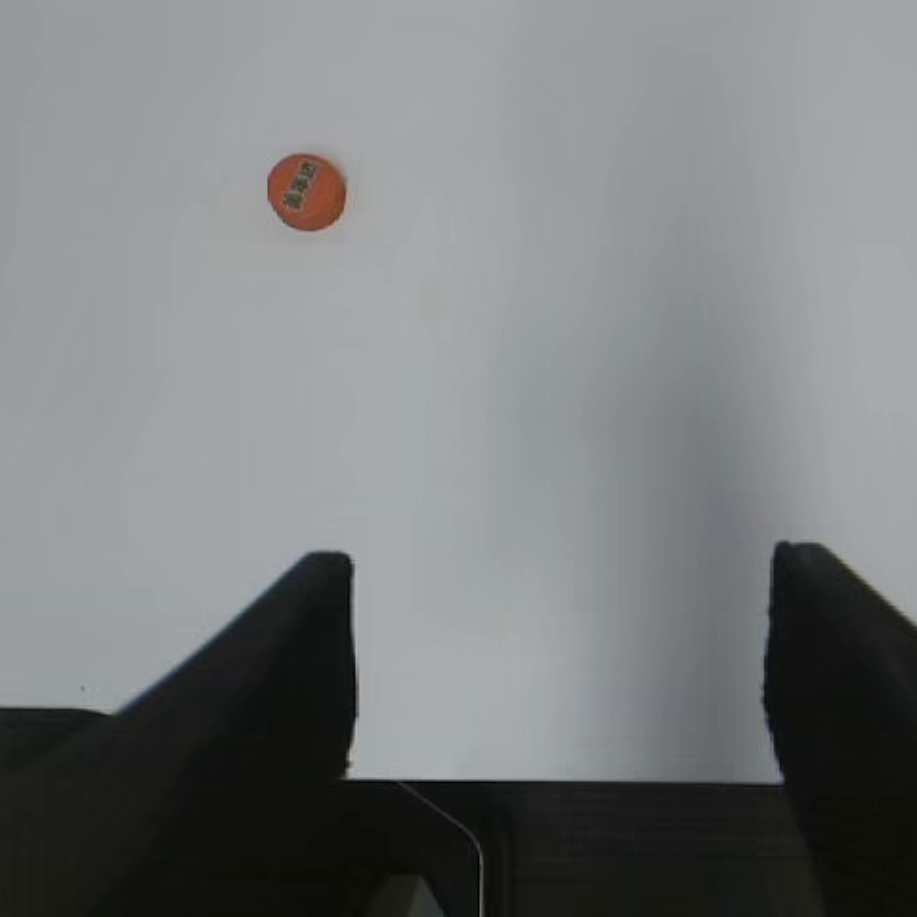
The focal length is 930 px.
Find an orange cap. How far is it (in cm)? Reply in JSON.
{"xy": [308, 191], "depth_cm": 37.6}
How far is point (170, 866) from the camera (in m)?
0.066
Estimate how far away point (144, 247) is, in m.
0.389
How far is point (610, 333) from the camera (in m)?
0.388
